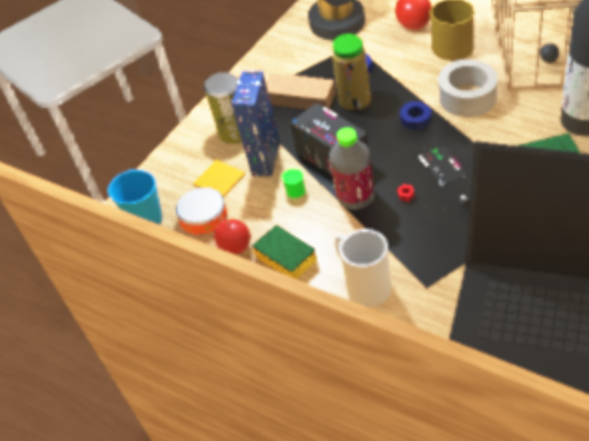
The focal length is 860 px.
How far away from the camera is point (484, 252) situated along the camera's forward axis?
1353 mm

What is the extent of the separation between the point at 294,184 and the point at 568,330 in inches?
21.38

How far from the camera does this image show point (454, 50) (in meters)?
1.726

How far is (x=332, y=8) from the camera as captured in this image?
1809 mm

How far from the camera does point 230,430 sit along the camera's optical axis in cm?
166.4

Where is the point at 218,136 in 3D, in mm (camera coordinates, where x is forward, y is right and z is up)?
(1678, -139, 156)

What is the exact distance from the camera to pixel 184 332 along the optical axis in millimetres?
1421

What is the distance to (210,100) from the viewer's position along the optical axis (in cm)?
160.0

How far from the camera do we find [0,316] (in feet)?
8.950

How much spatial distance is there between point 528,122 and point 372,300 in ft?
1.665

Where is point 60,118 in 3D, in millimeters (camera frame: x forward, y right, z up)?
(2699, -684, 296)

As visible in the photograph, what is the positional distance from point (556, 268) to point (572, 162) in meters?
0.180

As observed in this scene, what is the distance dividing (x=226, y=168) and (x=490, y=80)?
0.522 metres

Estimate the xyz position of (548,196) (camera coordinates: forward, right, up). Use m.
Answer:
(1.279, 0.387, 0.038)

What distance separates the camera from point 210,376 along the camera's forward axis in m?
1.505

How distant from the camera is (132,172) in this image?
5.032 ft
